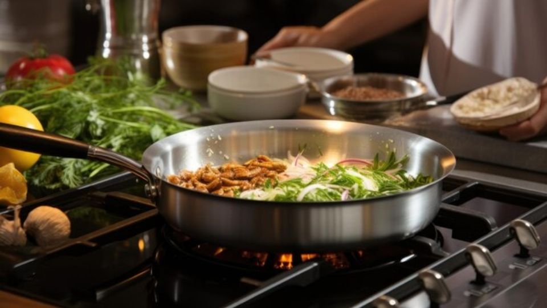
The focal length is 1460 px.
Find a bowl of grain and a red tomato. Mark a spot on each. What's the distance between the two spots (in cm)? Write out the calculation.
Bowl of grain: pixel (371, 96), depth: about 180.5 cm
Red tomato: pixel (40, 67), depth: about 193.7 cm
Difference in the image plane: about 43.1 cm
Depth difference = 193.7 - 180.5 = 13.2 cm
Straight-line distance = sqrt(difference in the image plane^2 + depth difference^2) = sqrt(43.1^2 + 13.2^2) = 45.1 cm
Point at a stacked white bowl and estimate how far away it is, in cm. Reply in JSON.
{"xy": [256, 92], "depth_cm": 179.2}
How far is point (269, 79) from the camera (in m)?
1.887
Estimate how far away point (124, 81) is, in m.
1.872
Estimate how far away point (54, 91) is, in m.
1.738
